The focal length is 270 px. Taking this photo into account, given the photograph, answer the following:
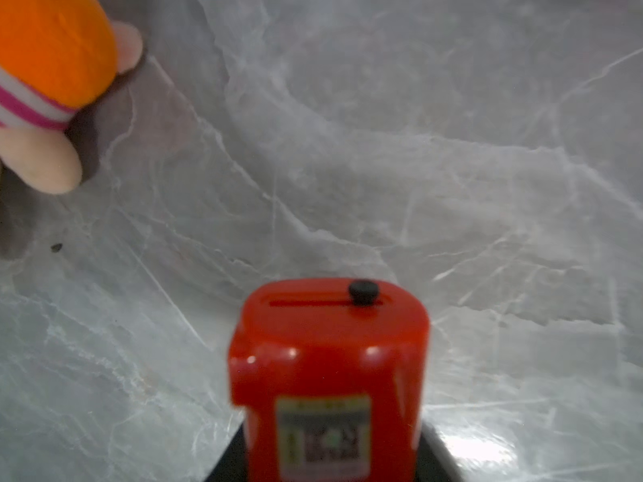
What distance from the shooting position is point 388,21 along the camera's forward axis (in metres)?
0.138

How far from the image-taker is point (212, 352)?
14.3 cm

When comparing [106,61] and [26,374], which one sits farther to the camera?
[26,374]

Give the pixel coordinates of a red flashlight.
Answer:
(328, 374)

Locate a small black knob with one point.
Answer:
(363,291)

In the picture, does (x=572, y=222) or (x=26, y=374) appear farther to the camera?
(x=26, y=374)

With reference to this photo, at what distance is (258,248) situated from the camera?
14.1 cm

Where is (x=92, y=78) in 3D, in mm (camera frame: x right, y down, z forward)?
(-104, -69, 127)

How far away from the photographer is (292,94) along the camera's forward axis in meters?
0.141

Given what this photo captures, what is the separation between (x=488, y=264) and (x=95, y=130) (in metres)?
0.215

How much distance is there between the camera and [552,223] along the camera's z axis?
0.130 metres

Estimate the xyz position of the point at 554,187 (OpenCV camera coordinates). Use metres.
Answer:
(0.117, -0.025, 0.131)

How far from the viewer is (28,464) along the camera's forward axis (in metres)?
0.150

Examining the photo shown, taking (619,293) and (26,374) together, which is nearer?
(619,293)

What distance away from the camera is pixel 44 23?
0.111 meters

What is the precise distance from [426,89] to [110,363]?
0.213 metres

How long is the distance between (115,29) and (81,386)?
17.7 cm

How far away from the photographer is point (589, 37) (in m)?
0.130

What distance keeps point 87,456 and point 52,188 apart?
0.133 metres
